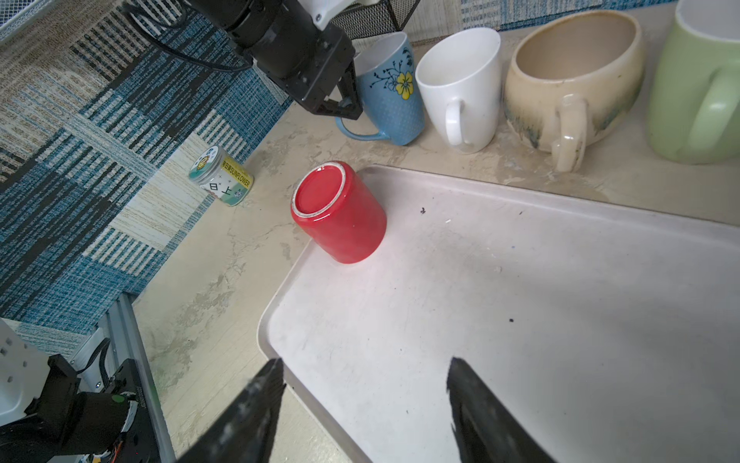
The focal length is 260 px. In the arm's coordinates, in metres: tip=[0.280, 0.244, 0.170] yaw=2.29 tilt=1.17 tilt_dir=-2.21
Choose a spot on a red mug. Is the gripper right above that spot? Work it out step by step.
Red mug: at (341, 212)
Spot straight below the gripper: (454, 413)
Error right in the picture: about -0.069 m
Error up in the picture: about 0.158 m
Picture right, in the arm's axes = (cos(yaw), sin(yaw)) = (cos(2.29), sin(2.29)) = (-0.659, 0.752)
Picture up, in the arm's axes = (-sin(yaw), cos(yaw)) = (-0.752, -0.659)
Move = error right * picture right + error up * picture up = -0.069 * (-0.659, 0.752) + 0.158 * (-0.752, -0.659) = (-0.073, -0.156) m
Goal = tip + move = (0.280, 0.244) + (-0.073, -0.156) = (0.207, 0.088) m
Length of the move = sqrt((-0.073)^2 + (-0.156)^2) = 0.172 m
Lined up (within 0.02 m)? 0.172 >= 0.02, so no
